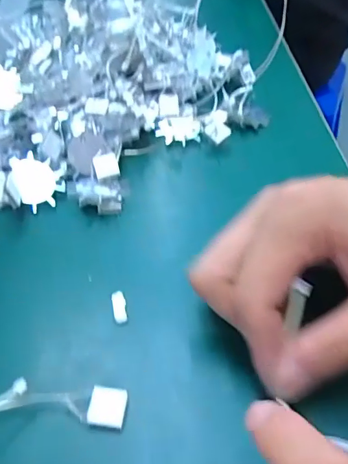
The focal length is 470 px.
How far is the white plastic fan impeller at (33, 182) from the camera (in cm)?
31.3
